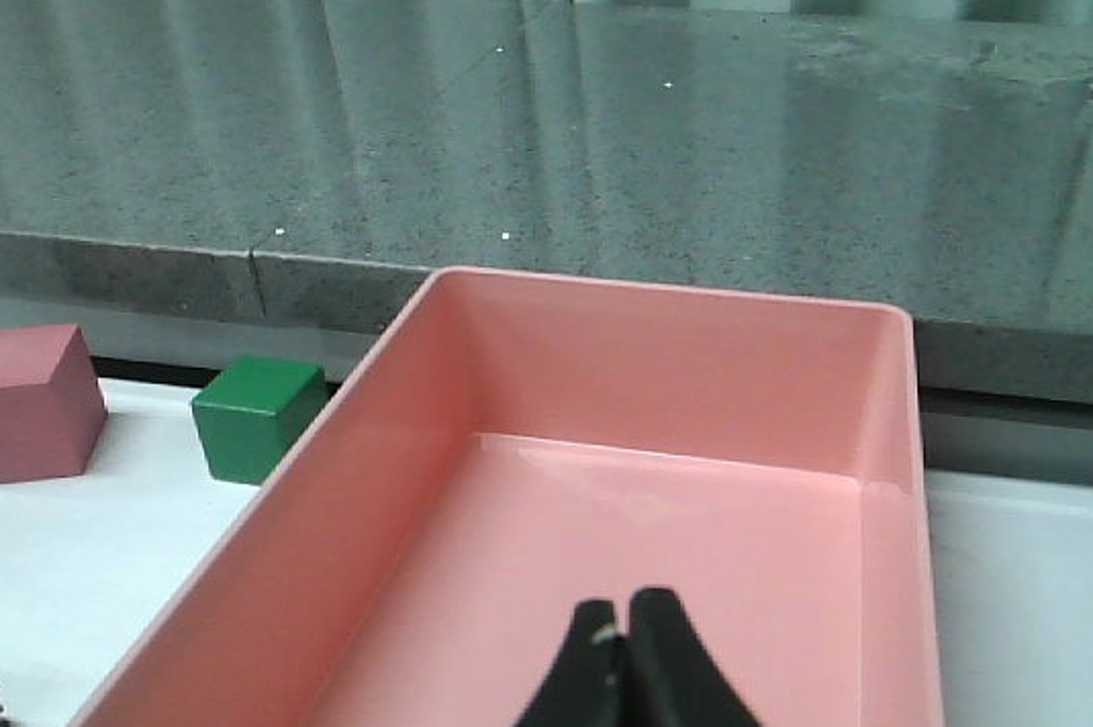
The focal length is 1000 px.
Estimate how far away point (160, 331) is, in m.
0.590
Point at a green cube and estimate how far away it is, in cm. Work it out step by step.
Location: (260, 401)
Edge pixels: (208, 465), (290, 363)
Size in the image = √((290 − 208)² + (465 − 363)²) = 131 px
Physical size ≈ 6.7 cm
Distance = focal length × physical size / size in the image = 1000 × 6.7 / 131 = 51.1 cm
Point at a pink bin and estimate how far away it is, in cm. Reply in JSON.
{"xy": [546, 442], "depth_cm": 55.8}
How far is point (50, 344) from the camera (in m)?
0.525
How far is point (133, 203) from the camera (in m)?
0.593
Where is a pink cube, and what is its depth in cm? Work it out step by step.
Location: (37, 401)
Edge pixels: (38, 327), (38, 478)
Size in the image = 478 − 327 = 151 px
Physical size ≈ 7.9 cm
Distance = focal length × physical size / size in the image = 1000 × 7.9 / 151 = 52.3 cm
